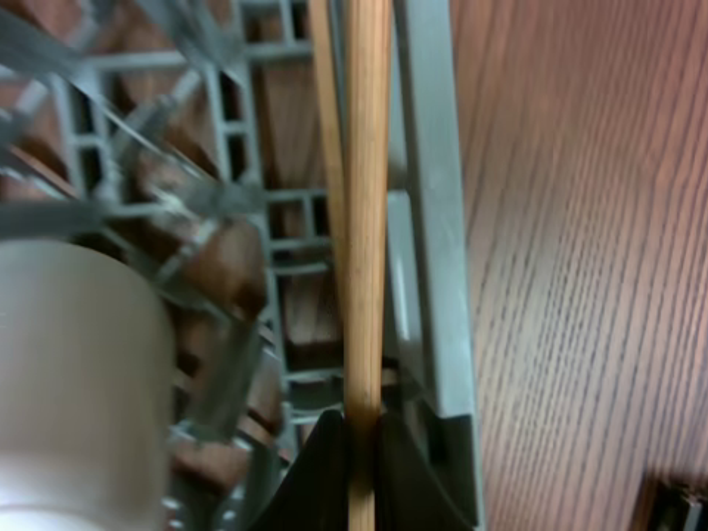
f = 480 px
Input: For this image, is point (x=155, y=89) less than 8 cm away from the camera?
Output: no
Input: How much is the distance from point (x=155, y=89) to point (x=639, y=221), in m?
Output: 0.221 m
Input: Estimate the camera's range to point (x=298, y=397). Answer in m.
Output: 0.209 m
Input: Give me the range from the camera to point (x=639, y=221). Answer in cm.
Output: 22.4 cm
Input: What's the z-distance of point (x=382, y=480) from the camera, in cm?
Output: 7.0 cm
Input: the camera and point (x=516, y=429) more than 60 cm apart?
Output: no
